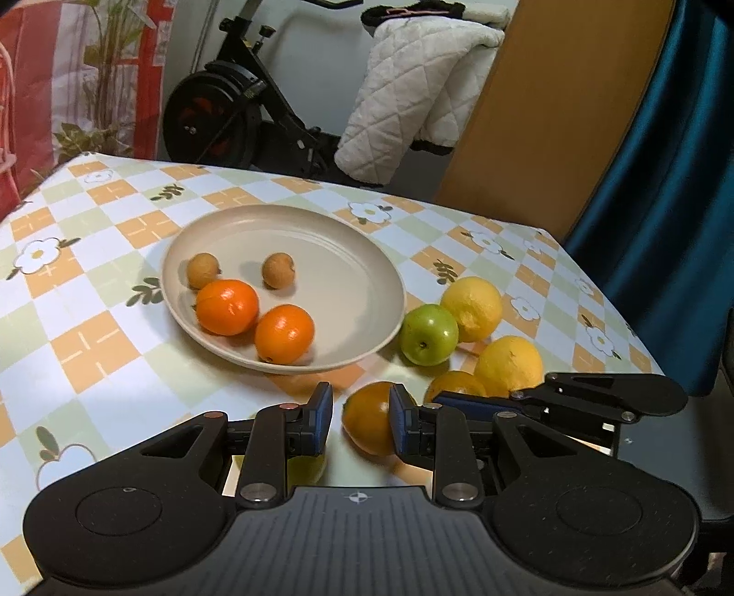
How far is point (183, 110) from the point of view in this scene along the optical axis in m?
1.004

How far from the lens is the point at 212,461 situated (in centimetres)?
7.5

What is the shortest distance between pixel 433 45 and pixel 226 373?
0.811 meters

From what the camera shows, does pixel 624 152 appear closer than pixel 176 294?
No

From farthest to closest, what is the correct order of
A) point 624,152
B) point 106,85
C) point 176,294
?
point 106,85, point 624,152, point 176,294

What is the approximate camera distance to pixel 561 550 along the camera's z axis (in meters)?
0.038

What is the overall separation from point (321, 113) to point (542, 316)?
1207 mm

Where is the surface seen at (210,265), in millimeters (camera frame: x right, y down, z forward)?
(-111, -34, 238)

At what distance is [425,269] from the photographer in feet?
1.216

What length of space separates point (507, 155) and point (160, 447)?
2.403 feet

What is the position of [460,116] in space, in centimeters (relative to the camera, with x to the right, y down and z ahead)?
(25.5, -48.9, 73.5)

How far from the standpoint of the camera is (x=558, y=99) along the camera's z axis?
49.4 cm

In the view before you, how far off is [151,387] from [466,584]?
20.7 cm

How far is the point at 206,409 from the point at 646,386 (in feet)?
0.842

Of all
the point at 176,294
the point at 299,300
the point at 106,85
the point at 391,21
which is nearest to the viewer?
the point at 176,294

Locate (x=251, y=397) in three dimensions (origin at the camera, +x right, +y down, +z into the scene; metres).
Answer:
(-0.068, 0.054, 0.204)

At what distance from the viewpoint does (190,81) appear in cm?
92.8

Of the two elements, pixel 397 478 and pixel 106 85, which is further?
pixel 106 85

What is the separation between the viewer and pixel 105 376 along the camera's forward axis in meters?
0.174

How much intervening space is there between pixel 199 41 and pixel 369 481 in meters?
1.647

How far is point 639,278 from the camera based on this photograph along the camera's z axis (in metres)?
0.511

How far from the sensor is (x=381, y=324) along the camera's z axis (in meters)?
0.263

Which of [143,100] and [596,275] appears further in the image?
[143,100]
